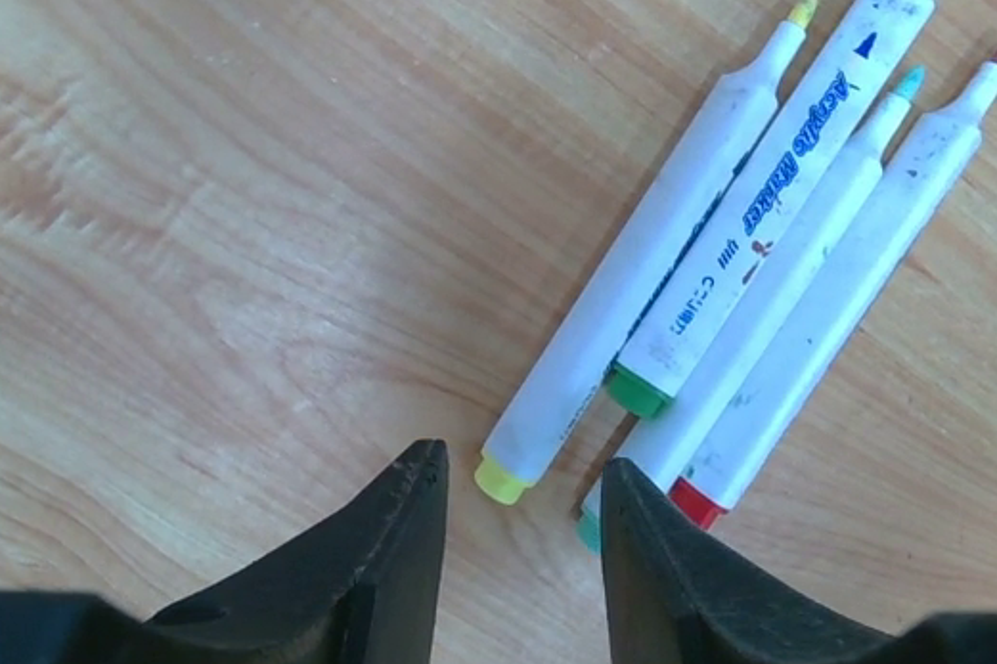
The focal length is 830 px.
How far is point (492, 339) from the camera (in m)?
0.166
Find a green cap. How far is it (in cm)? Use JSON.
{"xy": [632, 389], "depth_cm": 16.0}
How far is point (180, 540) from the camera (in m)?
0.169
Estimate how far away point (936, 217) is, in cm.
16.7
